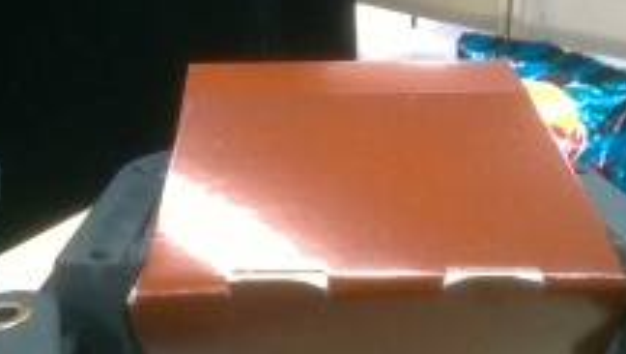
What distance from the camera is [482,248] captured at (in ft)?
0.240

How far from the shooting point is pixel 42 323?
2.64 inches

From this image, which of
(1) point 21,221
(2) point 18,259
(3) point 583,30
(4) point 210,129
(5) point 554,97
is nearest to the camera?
(4) point 210,129

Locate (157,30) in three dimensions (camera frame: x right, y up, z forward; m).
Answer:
(-0.362, 0.341, 1.446)

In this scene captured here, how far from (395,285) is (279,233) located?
1.5cm

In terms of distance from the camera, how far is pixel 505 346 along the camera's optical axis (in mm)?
76

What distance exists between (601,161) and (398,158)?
0.256 meters

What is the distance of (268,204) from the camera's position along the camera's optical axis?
0.078 m

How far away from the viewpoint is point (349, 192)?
0.263ft

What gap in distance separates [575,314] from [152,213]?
0.053 metres

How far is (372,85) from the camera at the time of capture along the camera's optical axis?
104 mm

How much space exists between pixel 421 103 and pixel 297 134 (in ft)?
0.069

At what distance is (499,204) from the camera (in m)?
0.079

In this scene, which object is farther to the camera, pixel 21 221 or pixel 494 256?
pixel 21 221

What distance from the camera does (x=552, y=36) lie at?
1.664m

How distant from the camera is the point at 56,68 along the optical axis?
131.3 cm

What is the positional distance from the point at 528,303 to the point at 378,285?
0.017 m

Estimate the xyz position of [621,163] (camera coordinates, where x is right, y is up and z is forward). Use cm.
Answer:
(14.5, 0.6, 30.1)

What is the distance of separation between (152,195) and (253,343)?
26mm

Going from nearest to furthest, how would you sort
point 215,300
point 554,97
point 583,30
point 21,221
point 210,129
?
point 215,300 < point 210,129 < point 554,97 < point 21,221 < point 583,30

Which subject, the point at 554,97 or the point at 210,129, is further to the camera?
the point at 554,97

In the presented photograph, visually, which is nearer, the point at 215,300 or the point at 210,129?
the point at 215,300

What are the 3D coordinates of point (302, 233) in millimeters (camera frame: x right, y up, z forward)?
(-1, -7, 75)
